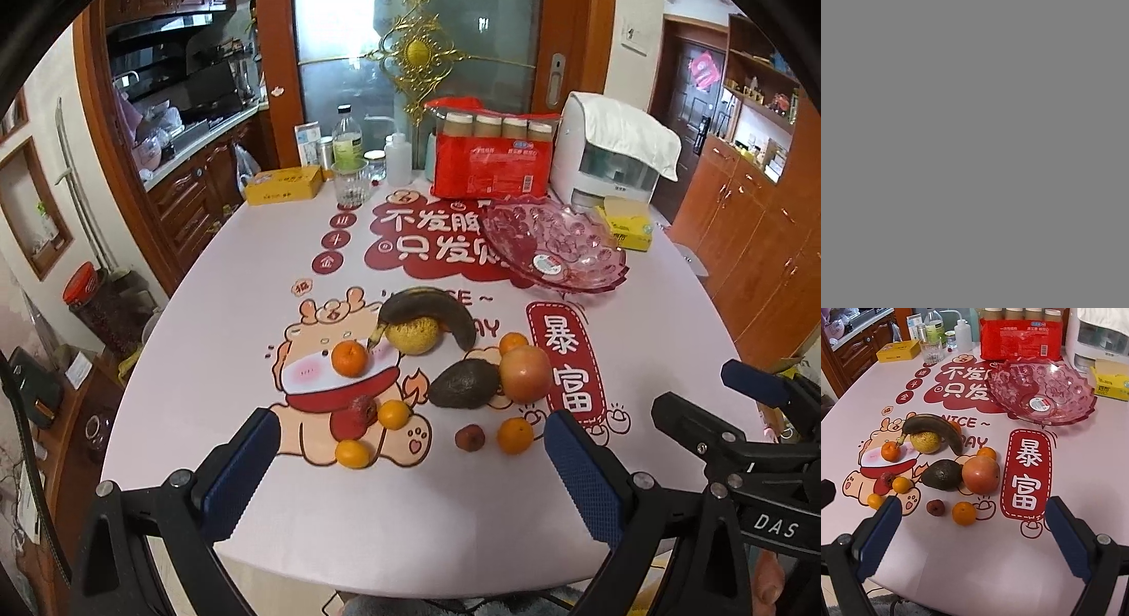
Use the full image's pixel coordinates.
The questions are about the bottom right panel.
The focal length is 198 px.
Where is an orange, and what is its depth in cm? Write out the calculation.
Location: (964, 513)
Endpoints: (951, 513), (976, 513)
Apparent size = 976 − 951 = 25 px
Real size ≈ 3.9 cm
Distance = focal length × real size / apparent size = 198 × 3.9 / 25 = 30.9 cm
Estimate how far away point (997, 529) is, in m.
0.31
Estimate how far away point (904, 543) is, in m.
0.30
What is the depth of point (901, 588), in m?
0.25
